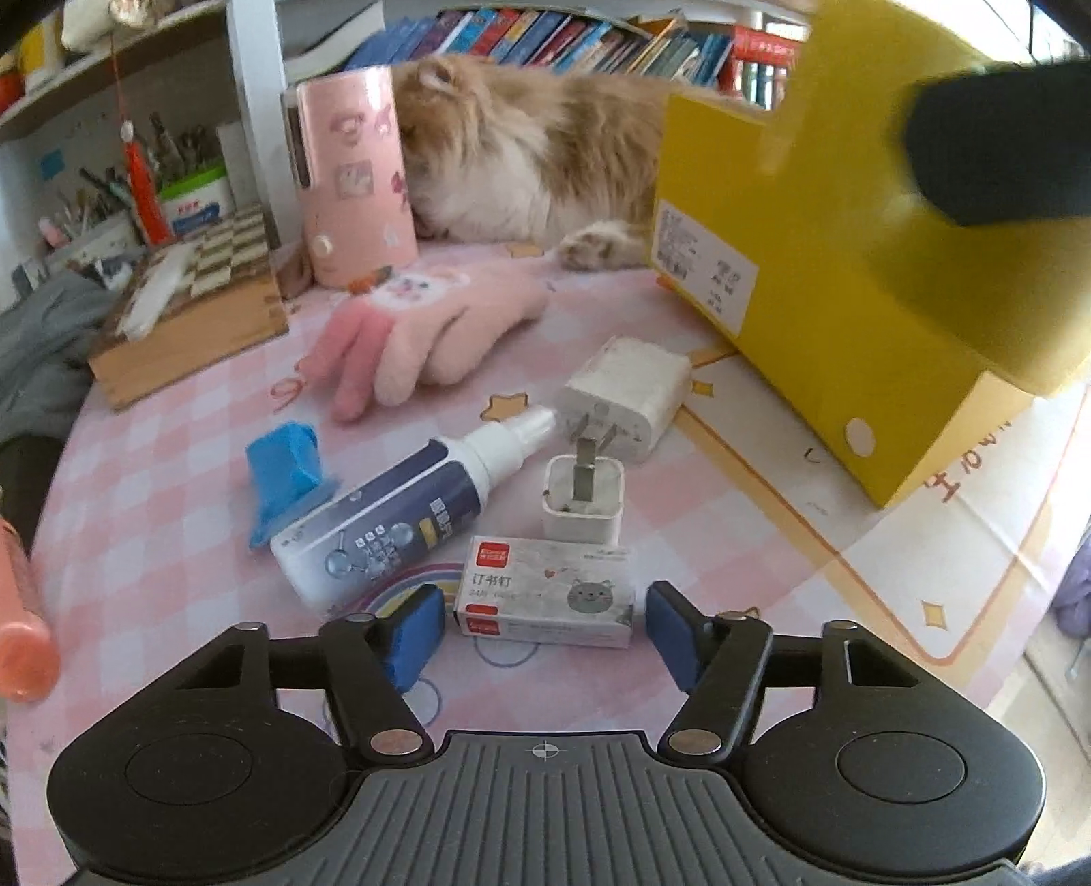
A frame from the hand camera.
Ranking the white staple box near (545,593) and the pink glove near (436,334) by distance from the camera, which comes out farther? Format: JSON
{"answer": "pink glove"}
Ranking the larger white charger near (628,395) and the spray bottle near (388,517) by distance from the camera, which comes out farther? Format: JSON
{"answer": "larger white charger"}
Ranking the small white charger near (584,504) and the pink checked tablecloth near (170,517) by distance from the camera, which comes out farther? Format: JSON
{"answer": "pink checked tablecloth"}
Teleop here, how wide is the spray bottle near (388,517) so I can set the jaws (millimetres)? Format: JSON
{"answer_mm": 31}
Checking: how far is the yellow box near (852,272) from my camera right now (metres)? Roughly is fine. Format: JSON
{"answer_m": 0.17}
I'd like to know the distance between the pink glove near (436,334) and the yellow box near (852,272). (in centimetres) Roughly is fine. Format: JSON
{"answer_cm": 18}
